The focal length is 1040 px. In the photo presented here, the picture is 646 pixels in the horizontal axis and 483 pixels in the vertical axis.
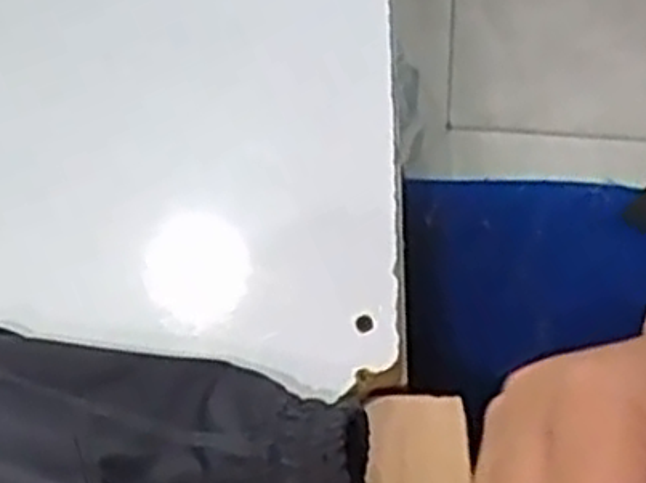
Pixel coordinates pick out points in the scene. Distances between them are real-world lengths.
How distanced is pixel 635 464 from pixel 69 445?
231 millimetres

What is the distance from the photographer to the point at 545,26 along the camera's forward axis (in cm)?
161.7

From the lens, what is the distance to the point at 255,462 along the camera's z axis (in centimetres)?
38.8

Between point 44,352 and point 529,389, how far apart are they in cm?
22.3

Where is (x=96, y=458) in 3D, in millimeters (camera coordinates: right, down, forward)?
(-87, 83, 398)

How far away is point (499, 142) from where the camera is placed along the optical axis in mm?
1507

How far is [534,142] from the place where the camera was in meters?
1.516

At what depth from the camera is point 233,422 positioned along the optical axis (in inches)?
15.69

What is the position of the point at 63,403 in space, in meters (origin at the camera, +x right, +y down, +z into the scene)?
(-0.103, 0.064, 0.410)

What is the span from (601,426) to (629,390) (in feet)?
0.036

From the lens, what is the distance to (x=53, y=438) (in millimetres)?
398

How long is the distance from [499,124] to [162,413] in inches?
45.97

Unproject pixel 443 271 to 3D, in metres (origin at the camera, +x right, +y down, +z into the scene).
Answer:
(0.062, 0.015, 0.546)

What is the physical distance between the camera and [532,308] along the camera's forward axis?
0.508 meters

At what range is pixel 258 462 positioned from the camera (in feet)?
1.273

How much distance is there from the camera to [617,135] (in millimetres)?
1524
